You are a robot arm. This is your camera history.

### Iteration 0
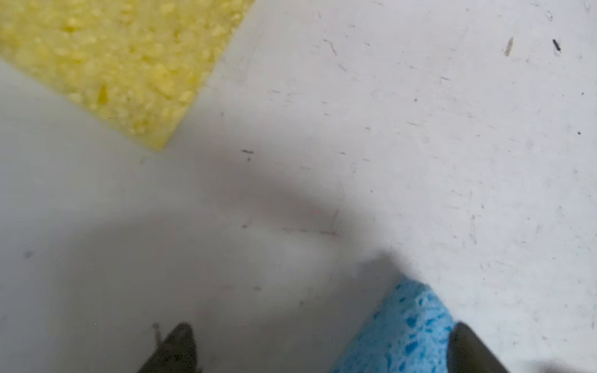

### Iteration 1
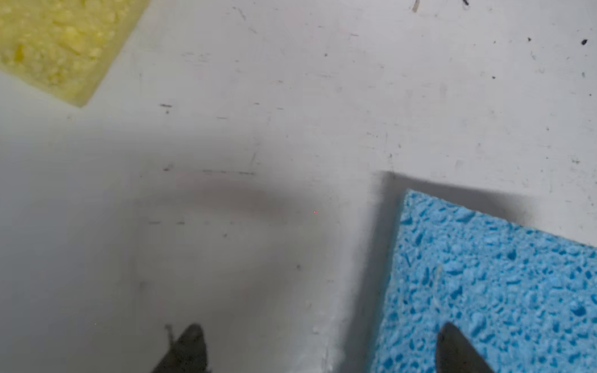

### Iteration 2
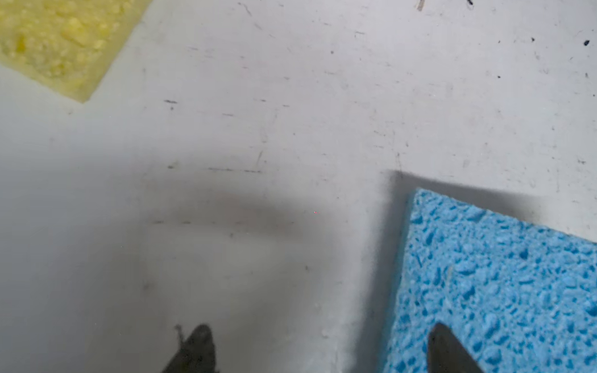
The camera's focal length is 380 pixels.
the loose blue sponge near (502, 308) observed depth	13 cm
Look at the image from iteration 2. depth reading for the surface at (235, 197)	13 cm
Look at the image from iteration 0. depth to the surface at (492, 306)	14 cm
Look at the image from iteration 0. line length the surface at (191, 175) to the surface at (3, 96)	5 cm
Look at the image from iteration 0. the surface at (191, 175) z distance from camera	11 cm
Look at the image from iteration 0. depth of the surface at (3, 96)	9 cm
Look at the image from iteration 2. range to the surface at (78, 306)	11 cm
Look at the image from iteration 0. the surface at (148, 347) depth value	10 cm
